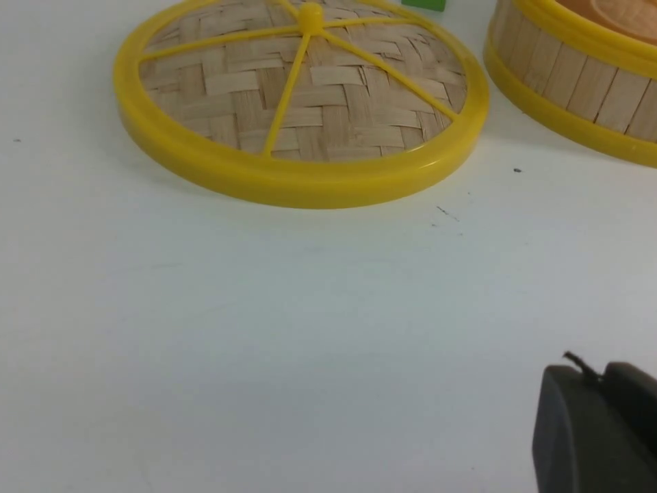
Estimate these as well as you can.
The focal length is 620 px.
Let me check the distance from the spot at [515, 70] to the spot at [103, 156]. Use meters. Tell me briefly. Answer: The spot at [515, 70] and the spot at [103, 156] are 0.251 meters apart.
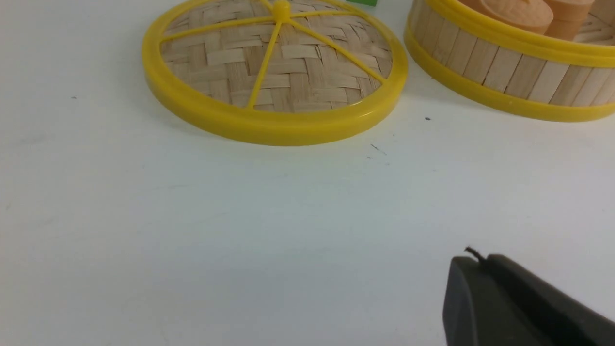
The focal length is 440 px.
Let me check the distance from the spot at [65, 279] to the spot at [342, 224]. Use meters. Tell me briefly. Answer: The spot at [65, 279] and the spot at [342, 224] are 0.149 meters apart.
